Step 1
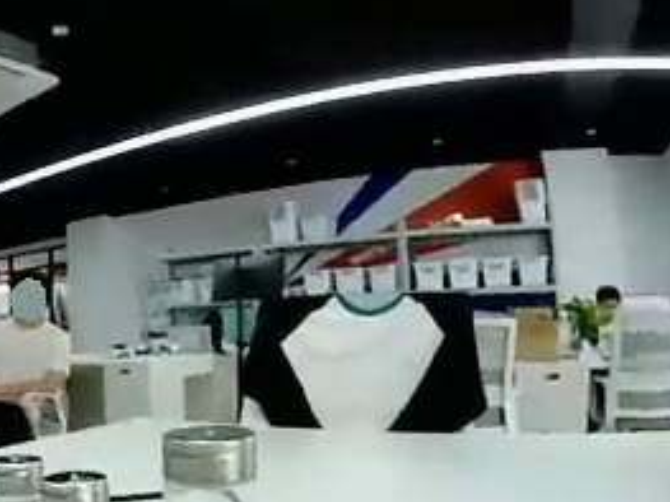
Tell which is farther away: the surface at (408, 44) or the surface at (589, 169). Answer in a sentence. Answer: The surface at (589, 169) lies farther out.
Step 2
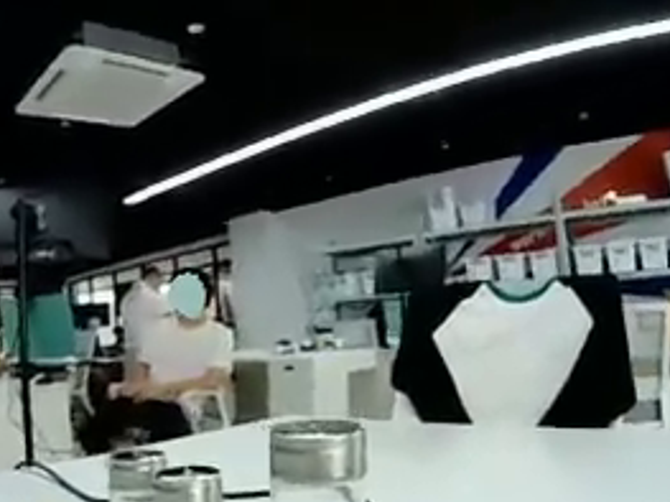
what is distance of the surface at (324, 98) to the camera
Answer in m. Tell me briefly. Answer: Approximately 4.38 m.
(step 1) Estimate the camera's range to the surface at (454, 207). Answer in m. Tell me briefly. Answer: Roughly 5.27 m from the viewpoint.
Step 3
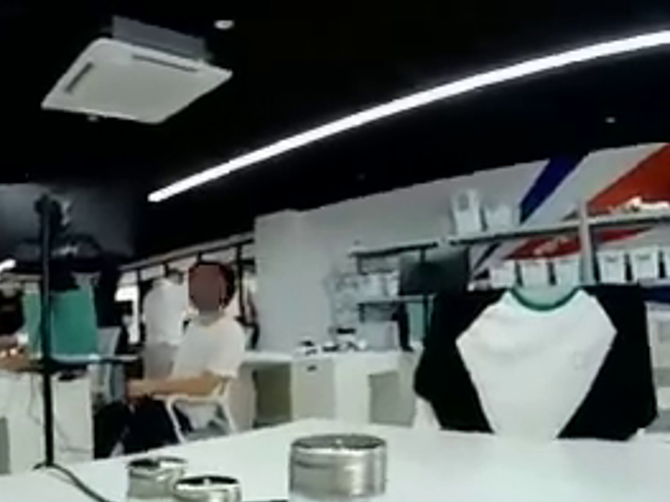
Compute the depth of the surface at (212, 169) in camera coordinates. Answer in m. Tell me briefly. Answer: 4.86 m.
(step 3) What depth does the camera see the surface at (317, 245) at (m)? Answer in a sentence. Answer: It's 5.82 m away.
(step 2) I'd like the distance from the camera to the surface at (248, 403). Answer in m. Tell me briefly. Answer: Depth: 3.72 m.
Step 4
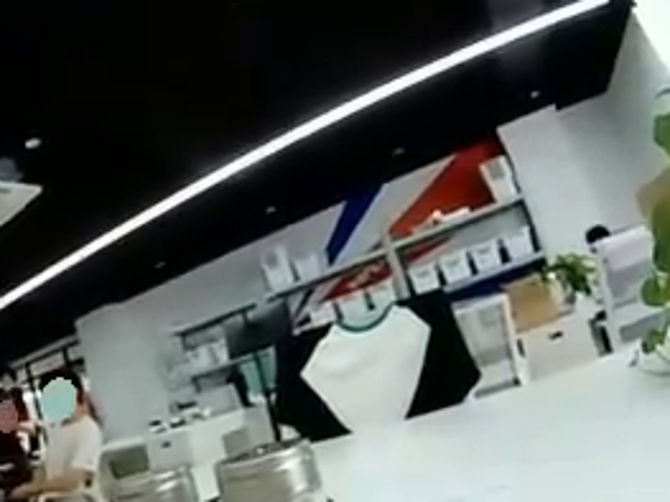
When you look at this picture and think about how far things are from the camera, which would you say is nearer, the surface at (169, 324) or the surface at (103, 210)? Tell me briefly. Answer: Closer: the surface at (103, 210)
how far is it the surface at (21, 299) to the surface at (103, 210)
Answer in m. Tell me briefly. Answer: 1.34 m or so.
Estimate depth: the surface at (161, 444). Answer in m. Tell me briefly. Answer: Around 3.34 m.
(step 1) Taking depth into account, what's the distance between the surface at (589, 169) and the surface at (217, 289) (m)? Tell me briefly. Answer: About 3.70 m.
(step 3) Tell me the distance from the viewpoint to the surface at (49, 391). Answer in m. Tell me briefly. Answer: About 1.70 m from the camera.
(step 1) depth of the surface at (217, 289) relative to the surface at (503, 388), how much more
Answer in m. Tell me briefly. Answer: By about 1.83 m.
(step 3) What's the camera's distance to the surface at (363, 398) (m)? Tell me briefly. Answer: 3.60 m from the camera.
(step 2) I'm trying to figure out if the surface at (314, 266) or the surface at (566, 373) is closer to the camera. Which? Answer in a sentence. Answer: The surface at (566, 373) is the nearer one.
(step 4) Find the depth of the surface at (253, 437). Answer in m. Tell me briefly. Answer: Roughly 4.11 m from the viewpoint.
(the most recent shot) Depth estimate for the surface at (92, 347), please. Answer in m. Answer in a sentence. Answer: That's 5.17 m.
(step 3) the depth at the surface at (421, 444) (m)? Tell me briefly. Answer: Maybe 0.84 m.
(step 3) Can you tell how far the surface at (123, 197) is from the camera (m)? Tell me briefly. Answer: 2.23 m or so.
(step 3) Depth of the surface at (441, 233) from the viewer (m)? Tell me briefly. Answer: 5.54 m from the camera.
